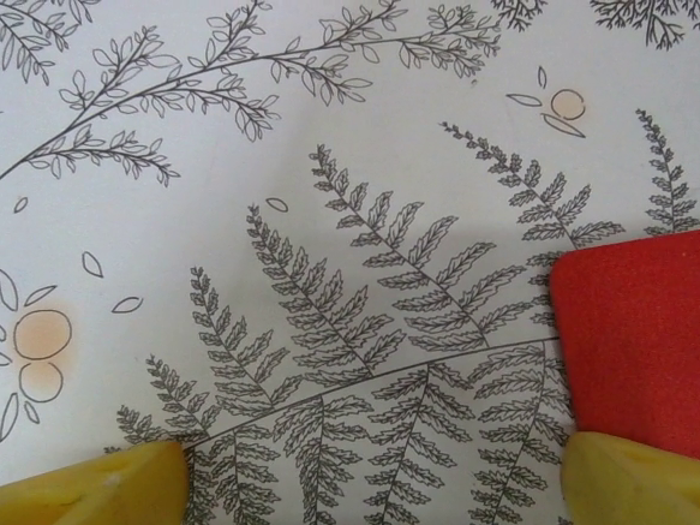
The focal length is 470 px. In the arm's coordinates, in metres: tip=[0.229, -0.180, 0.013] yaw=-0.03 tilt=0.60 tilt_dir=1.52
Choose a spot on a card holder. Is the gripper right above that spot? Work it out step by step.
Card holder: at (657, 336)
Where the gripper would land: (375, 458)
Error right in the picture ≈ 0.057 m
Error up in the picture ≈ 0.024 m
Picture right, in the arm's axes = (cos(yaw), sin(yaw)) = (cos(-0.03), sin(-0.03)) = (1.000, -0.030)
Picture up, in the arm's axes = (-sin(yaw), cos(yaw)) = (0.030, 1.000)
Move = error right * picture right + error up * picture up = 0.057 * (1.000, -0.030) + 0.024 * (0.030, 1.000) = (0.058, 0.022) m
New position = tip + move = (0.229, -0.180) + (0.058, 0.022) = (0.287, -0.158) m
Length of the move = sqrt(0.058^2 + 0.022^2) = 0.062 m
Lined up (within 0.02 m)? 0.062 >= 0.02, so no
